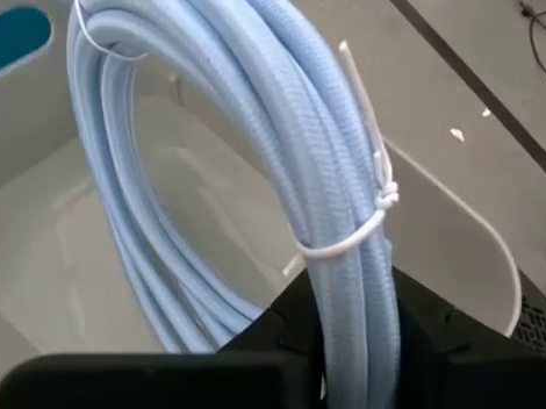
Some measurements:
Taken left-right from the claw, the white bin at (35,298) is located 5.1 in to the left.
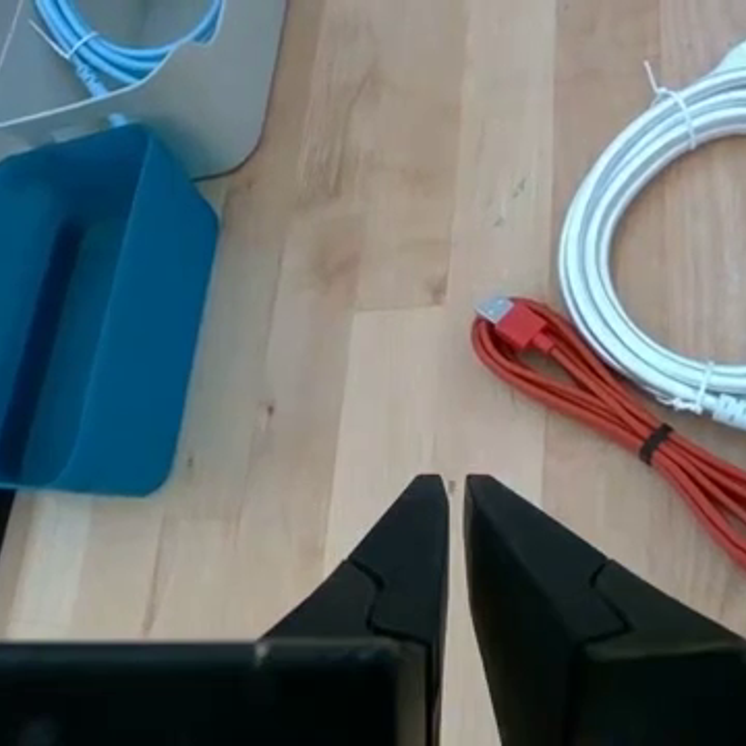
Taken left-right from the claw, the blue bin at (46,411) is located 8.2 in to the left.
